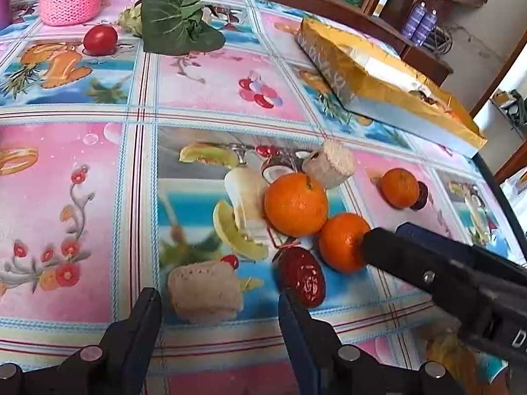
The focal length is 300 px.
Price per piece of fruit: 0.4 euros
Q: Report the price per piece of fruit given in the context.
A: The price per piece of fruit is 0.4 euros.
Q: I'm curious how wide the larger orange located at (296,204) is. Answer in centimeters.
A: 3.5
Q: What's the depth to the larger orange located at (296,204) (centimeters)?
A: 14.9
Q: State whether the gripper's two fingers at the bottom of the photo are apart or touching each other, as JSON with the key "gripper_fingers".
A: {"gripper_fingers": "apart"}
Q: Give me the range from the camera to the red tomato located at (100,40). Answer in centimeters.
A: 21.9
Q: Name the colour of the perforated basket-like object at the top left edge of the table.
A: Bright pink
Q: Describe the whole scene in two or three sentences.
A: A table with a colourful, patterned cloth holds several small orange fruits, dark red wrinkled fruits and pale chunky pieces. Further back are a round red item, a green leafy item, a pink basket-like object and a yellow package. Black gripper parts reach in from the bottom and right of the view.
